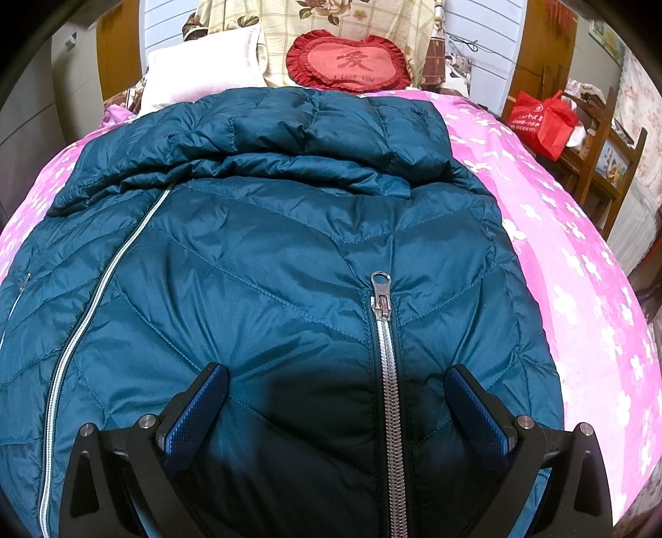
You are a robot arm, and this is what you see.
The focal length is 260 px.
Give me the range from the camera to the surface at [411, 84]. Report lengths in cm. ~69 cm
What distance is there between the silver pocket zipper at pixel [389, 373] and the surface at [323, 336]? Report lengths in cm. ~3 cm
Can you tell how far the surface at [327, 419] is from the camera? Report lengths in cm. ~9 cm
